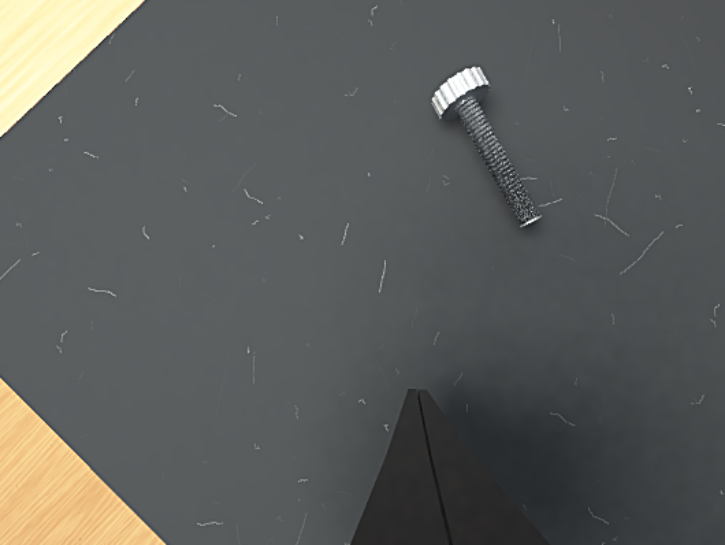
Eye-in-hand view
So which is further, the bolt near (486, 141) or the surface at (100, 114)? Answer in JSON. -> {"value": "surface at (100, 114)"}
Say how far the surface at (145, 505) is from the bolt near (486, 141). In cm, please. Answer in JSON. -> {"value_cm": 17.3}
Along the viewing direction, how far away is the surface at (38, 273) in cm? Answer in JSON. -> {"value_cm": 14.5}
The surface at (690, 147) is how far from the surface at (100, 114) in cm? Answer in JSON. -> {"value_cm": 21.9}
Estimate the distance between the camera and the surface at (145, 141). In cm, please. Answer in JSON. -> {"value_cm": 14.6}
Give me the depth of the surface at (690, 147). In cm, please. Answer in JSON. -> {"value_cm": 13.5}
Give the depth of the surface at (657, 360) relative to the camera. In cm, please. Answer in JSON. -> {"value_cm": 13.2}
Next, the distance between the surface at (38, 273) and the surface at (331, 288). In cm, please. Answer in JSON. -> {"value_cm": 10.8}
